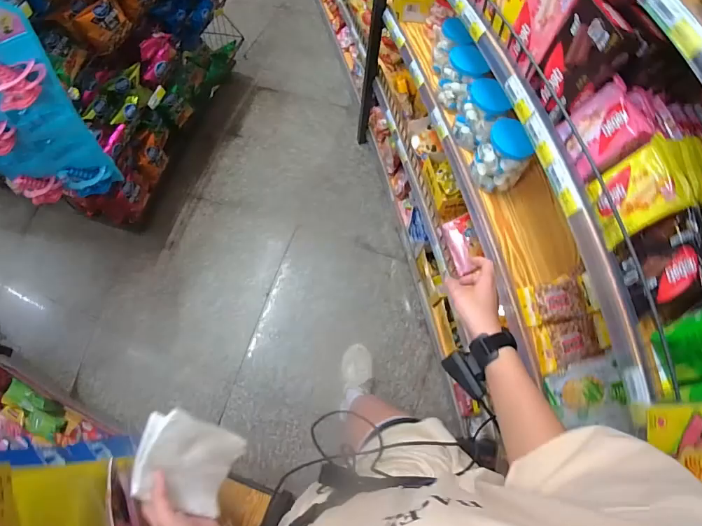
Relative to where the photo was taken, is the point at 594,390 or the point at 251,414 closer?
the point at 594,390

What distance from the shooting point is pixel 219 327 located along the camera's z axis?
144.4 cm

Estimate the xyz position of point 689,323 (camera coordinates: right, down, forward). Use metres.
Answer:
(0.401, 0.066, 0.390)

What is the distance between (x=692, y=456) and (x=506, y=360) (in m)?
0.26

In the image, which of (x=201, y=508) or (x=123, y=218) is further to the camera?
(x=123, y=218)

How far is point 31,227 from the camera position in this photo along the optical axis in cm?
150.3

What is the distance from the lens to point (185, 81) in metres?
1.64

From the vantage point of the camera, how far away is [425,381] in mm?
1413

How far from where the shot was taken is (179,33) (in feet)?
4.42

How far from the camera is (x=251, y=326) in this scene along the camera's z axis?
1.44 meters

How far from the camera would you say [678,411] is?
0.36 meters

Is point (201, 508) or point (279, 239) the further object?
point (279, 239)

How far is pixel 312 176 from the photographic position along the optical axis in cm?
166.1

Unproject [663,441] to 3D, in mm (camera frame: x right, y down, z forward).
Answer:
(363, 202, 370)

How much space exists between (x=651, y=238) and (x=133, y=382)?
1.53 meters

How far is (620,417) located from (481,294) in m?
0.35

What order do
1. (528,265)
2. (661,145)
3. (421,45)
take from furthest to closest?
(421,45)
(528,265)
(661,145)

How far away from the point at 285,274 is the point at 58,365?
97.1cm

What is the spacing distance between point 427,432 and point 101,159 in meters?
0.99

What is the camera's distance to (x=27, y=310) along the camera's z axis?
1416 mm

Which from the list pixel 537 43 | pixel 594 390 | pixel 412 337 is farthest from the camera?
pixel 412 337

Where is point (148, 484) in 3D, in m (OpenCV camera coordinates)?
(-0.194, 0.206, 0.335)

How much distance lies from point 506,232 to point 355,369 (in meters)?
0.68
